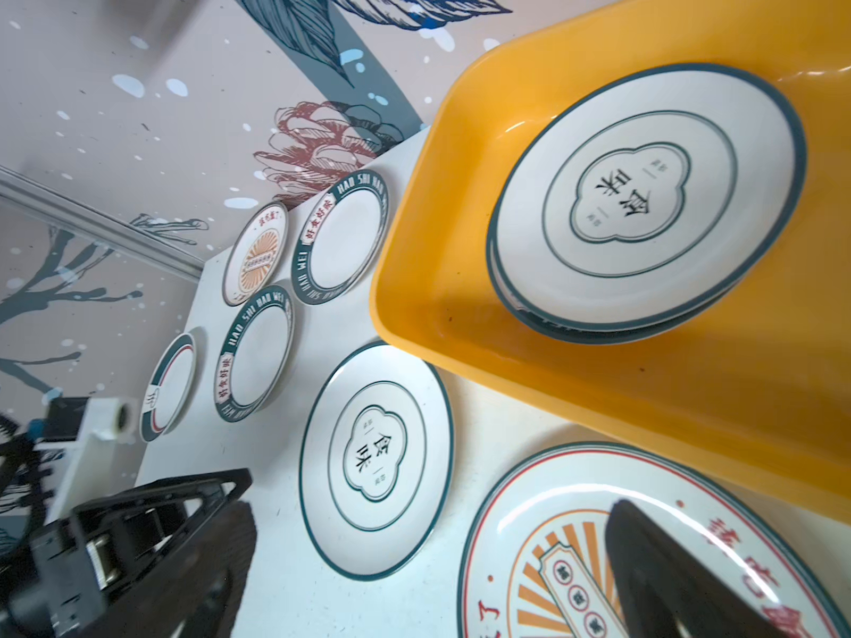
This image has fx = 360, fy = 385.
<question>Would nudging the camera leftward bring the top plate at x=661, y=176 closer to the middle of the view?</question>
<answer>no</answer>
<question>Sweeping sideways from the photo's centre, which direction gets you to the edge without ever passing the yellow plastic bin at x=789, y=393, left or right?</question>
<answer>left</answer>
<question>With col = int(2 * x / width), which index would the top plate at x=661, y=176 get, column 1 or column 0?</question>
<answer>column 1</answer>
